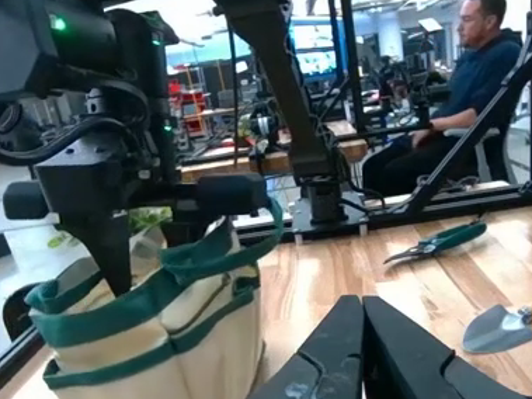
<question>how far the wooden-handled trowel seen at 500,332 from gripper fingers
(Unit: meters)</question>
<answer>About 0.391 meters straight-line.</answer>
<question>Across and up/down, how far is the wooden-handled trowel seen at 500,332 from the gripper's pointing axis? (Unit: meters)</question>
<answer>You'd move 0.169 meters right and 0.181 meters down.</answer>
